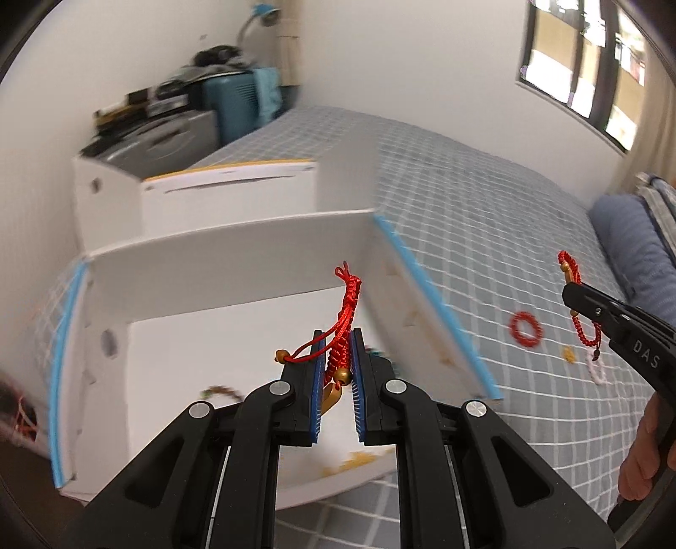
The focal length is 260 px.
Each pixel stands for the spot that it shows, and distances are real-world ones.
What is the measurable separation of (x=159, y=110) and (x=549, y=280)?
1.180 m

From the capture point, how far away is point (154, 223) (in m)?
0.378

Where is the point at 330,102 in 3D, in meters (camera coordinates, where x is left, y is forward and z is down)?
(0.028, 1.019, -0.821)

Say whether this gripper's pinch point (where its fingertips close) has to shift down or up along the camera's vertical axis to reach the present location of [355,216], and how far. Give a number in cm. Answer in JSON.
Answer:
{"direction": "up", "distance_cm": 10.0}

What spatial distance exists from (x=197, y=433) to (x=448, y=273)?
42.8 cm

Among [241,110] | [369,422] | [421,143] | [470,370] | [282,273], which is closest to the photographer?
[369,422]

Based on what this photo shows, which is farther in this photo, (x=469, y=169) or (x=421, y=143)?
(x=421, y=143)

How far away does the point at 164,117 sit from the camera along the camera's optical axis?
1.880 ft

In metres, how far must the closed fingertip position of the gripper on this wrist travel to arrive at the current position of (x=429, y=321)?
0.118

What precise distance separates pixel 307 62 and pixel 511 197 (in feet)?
3.453

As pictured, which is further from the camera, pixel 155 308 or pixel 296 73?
pixel 296 73

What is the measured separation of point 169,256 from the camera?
0.737 ft

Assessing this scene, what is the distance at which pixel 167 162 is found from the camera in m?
0.588

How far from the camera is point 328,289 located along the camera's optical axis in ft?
1.145

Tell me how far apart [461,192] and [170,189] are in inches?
29.26

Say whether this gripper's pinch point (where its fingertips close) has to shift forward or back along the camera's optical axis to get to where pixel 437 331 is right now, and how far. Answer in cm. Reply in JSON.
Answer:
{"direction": "forward", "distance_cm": 7.6}

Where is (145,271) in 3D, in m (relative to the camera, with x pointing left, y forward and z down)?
(0.204, 0.223, -0.006)

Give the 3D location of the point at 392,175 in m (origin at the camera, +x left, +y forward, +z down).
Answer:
(-0.159, 0.686, -0.288)

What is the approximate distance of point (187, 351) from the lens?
256 millimetres

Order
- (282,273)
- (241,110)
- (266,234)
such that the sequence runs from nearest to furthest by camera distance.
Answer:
1. (266,234)
2. (282,273)
3. (241,110)

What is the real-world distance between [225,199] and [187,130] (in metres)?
0.451

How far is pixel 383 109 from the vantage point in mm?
968

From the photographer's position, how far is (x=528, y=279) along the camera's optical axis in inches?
17.25

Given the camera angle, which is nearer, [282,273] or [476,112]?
[282,273]

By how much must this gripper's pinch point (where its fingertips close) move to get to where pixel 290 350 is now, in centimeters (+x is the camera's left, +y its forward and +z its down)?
(5.0, 15.0, 4.7)

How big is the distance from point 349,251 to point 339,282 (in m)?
0.054

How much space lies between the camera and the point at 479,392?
6.40 inches
